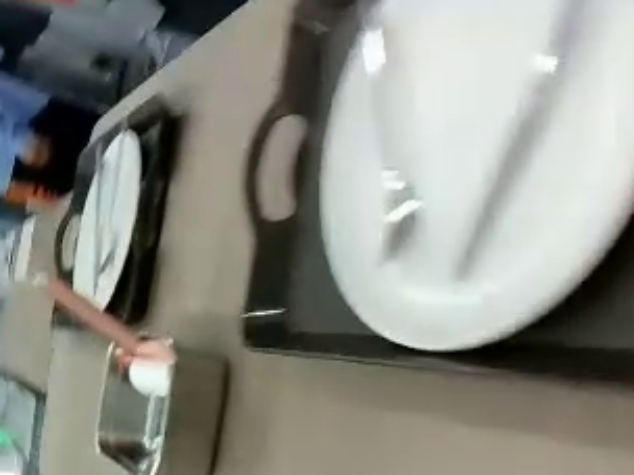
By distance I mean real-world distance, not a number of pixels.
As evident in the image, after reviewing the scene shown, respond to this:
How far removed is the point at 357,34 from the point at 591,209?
28.6cm

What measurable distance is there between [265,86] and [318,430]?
1.063 feet

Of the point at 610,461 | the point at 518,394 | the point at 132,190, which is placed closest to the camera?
the point at 610,461

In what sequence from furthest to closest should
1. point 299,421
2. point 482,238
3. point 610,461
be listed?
1. point 299,421
2. point 482,238
3. point 610,461

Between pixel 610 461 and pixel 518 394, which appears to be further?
pixel 518 394

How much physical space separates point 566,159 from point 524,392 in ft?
0.365

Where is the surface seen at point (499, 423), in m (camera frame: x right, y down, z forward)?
(0.092, 0.089, 0.359)

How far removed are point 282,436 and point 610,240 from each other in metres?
0.305

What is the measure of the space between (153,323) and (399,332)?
1.478ft

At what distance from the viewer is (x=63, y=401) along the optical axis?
3.497ft

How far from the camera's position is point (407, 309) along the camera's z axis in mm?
410

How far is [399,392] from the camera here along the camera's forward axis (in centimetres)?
43.2

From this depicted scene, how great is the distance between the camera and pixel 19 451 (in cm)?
206.8

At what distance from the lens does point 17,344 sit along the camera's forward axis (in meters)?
2.417

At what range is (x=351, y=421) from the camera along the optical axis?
1.512ft

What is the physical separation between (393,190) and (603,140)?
161 millimetres

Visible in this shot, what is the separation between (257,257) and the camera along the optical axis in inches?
23.86

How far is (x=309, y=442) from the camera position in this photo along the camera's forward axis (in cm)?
49.6

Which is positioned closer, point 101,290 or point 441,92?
point 441,92

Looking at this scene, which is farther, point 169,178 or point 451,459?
point 169,178

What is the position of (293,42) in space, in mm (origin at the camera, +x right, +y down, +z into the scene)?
(-17, -163, 623)

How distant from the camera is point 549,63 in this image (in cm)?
37.3

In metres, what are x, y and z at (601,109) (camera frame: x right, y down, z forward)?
(0.131, -0.060, 0.328)
